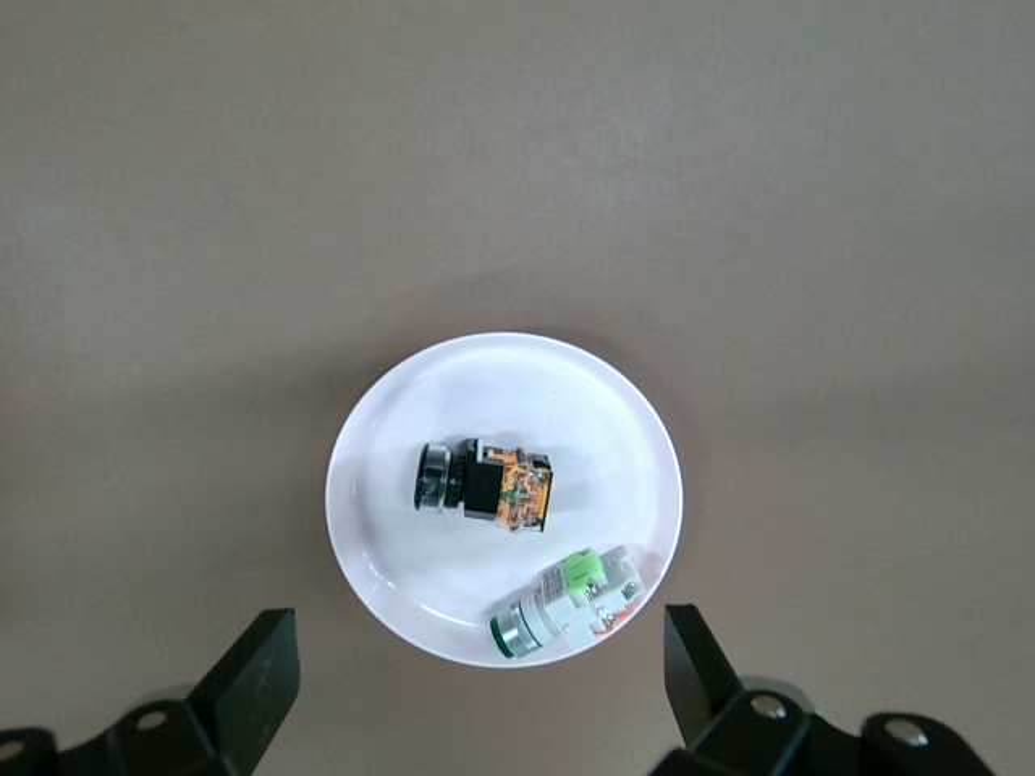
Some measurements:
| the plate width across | 18.6 cm. |
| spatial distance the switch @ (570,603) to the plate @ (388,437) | 12.7 cm. |
